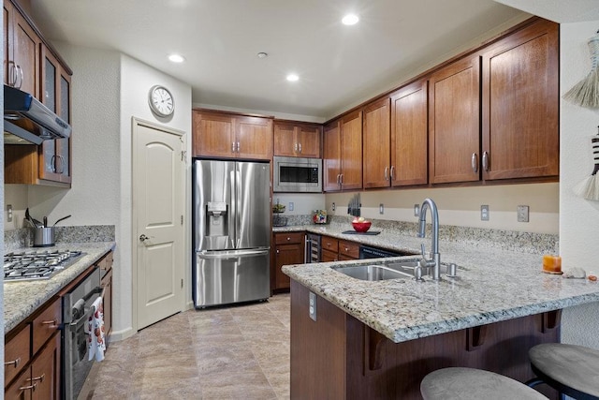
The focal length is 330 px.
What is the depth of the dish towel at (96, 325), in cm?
194.5
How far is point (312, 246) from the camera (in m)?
4.117
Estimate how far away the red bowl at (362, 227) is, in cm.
360.4
